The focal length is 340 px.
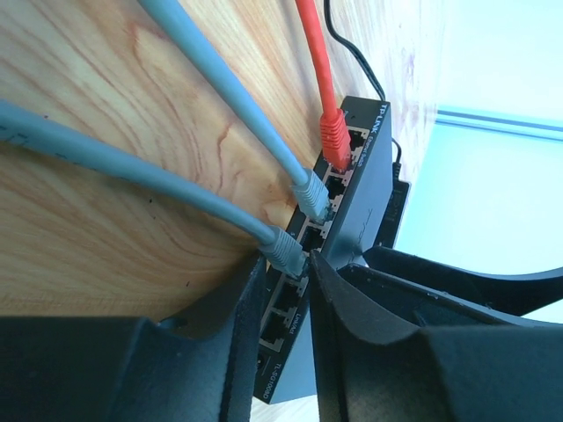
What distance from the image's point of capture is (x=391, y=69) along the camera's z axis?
0.879 feet

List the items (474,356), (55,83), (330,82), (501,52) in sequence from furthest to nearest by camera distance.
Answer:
(501,52), (330,82), (55,83), (474,356)

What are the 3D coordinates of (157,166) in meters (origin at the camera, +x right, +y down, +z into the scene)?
(-0.033, -0.012, 0.087)

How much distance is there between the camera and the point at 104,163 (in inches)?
2.71

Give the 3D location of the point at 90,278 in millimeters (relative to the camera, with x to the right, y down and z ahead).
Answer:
(-45, 15, 78)

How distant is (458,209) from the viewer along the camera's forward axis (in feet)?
2.178

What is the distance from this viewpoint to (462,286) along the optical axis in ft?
0.682

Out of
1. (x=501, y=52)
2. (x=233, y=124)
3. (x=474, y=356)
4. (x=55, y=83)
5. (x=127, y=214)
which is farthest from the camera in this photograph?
(x=501, y=52)

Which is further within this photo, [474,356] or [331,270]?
[331,270]

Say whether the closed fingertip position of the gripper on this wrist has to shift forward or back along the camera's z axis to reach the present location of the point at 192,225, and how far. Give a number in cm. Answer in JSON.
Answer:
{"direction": "back", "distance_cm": 4.4}

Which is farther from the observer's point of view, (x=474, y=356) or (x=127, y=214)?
(x=127, y=214)

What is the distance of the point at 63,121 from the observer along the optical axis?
0.209 feet

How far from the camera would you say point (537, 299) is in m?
0.196

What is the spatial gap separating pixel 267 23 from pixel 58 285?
96 mm

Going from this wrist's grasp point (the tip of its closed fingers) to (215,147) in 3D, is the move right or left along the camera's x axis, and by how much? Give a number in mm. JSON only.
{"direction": "left", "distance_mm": 21}

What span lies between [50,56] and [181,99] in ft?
0.106

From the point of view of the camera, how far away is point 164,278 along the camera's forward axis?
100 millimetres

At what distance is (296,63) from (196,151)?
0.064 meters

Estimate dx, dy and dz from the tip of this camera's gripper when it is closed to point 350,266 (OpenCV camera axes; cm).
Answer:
(2.9, 0.3, 0.4)

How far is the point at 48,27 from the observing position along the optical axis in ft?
0.189

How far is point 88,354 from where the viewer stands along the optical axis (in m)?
0.032

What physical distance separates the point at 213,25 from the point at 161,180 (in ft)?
0.144

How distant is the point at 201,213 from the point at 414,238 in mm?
639

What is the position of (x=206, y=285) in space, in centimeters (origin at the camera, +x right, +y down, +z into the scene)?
(-2.8, 2.5, 12.0)

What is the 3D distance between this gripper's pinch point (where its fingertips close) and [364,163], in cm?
6.7

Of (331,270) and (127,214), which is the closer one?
(127,214)

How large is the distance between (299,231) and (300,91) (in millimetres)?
63
